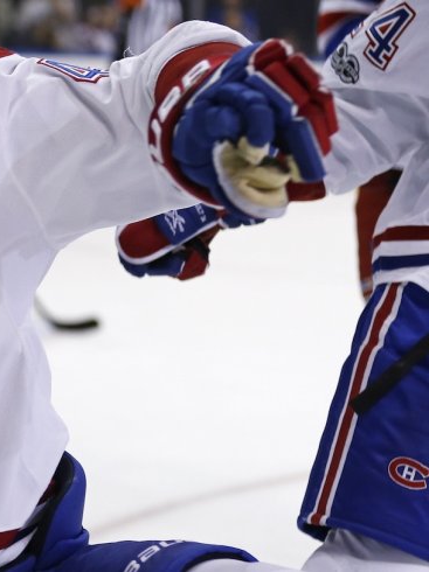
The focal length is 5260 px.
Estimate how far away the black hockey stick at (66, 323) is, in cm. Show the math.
Edges: (34, 305), (99, 326)
Actual size ≈ 16.3 cm
Size in pixels = √((99 − 34)² + (326 − 305)²) = 68 px
Distance = focal length × actual size / size in pixels = 5260 × 16.3 / 68 = 1260.9 cm
